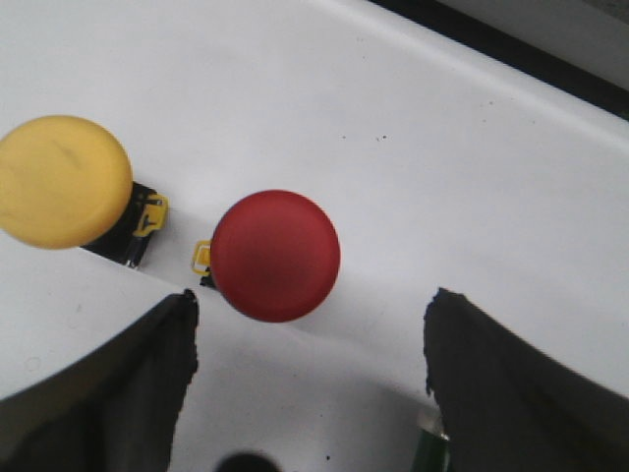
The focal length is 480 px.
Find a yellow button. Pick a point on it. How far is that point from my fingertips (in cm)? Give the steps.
Where the fingertips would meet: pixel (313, 353), depth ≈ 11.6 cm
Yellow button: pixel (66, 181), depth ≈ 13.5 cm
Forward = object depth − fingertip depth = 13.5 − 11.6 = 1.9 cm
Right of the fingertips ≈ -6.8 cm
Down from the fingertips ≈ -4.3 cm
Total distance = √(forward² + right² + down²) = √(1.9² + (-6.8)² + (-4.3)²) = 8.3 cm
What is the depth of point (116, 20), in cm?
22.6
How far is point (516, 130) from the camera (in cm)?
25.1
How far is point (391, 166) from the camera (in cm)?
23.5
